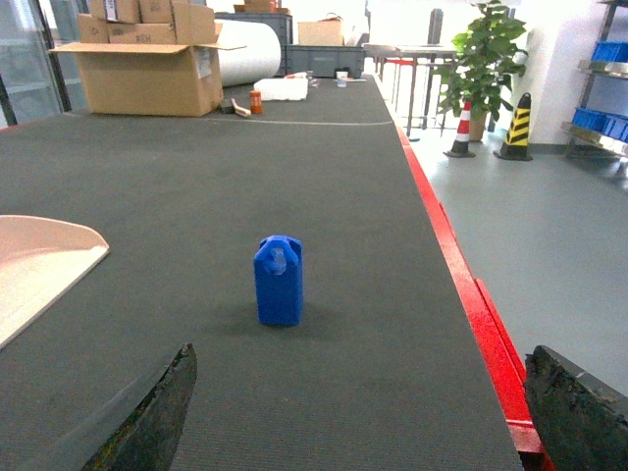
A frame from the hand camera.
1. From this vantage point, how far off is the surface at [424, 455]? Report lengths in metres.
0.279 m
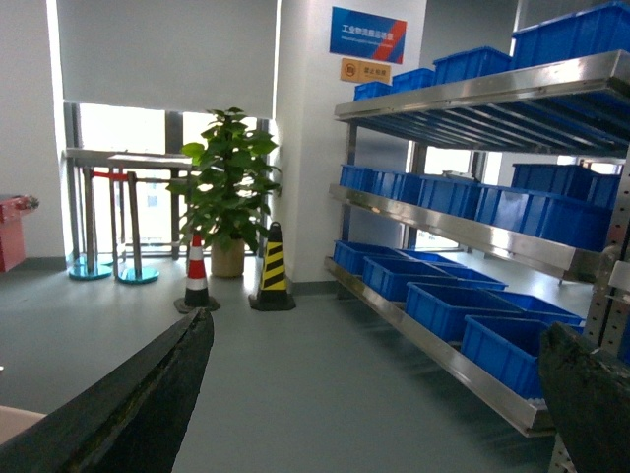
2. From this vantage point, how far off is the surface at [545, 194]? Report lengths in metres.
1.313 m
